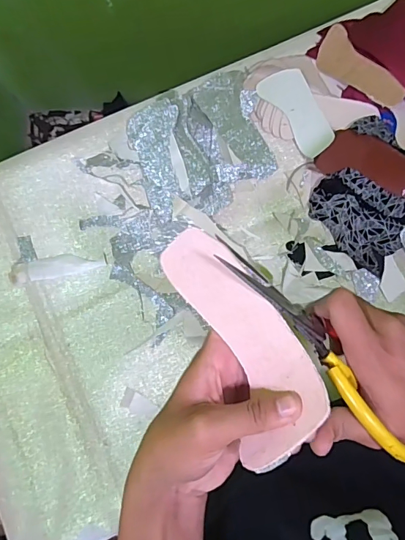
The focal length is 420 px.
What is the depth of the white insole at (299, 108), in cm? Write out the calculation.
Edges: (271, 74), (326, 148)
Actual span ≈ 15.0 cm
Apparent span = √((326 - 271)² + (148 - 74)²) = 92 px
Distance from the camera = focal length · actual span / apparent span = 420 · 15.0 / 92 = 68.5 cm
